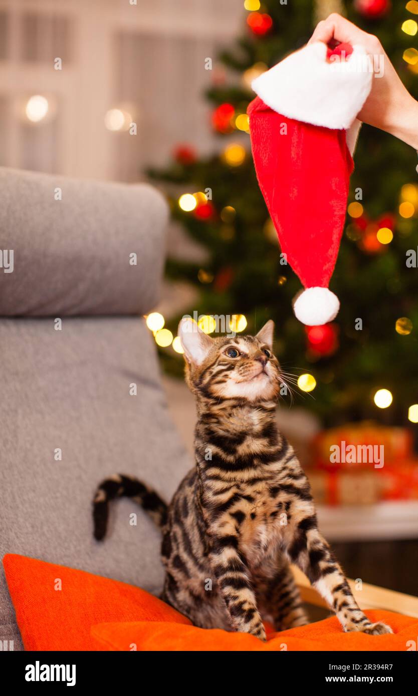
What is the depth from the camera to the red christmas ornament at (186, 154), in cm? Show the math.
Opposite edges: (173, 155), (197, 155)
Physical span across the line of sight ≈ 11.1 cm
Apparent span = 197 − 173 = 24 px
Focal length ≈ 640 px
Distance from the camera = focal length × physical span ÷ apparent span = 640 × 11.1 ÷ 24 = 296.0 cm
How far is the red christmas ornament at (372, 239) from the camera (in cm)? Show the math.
Opposite edges: (372, 222), (372, 253)
Physical span across the line of sight ≈ 12.4 cm
Apparent span = 253 − 222 = 31 px
Distance from the camera = focal length × physical span ÷ apparent span = 640 × 12.4 ÷ 31 = 256.0 cm
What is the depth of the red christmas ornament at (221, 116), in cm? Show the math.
Opposite edges: (223, 103), (223, 133)
Physical span across the line of sight ≈ 12.7 cm
Apparent span = 133 − 103 = 30 px
Distance from the camera = focal length × physical span ÷ apparent span = 640 × 12.7 ÷ 30 = 270.9 cm
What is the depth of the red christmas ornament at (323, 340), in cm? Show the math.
Opposite edges: (322, 325), (321, 356)
Physical span across the line of sight ≈ 12.5 cm
Apparent span = √((322 − 321)² + (356 − 325)²) = 31 px
Distance from the camera = focal length × physical span ÷ apparent span = 640 × 12.5 ÷ 31 = 258.1 cm
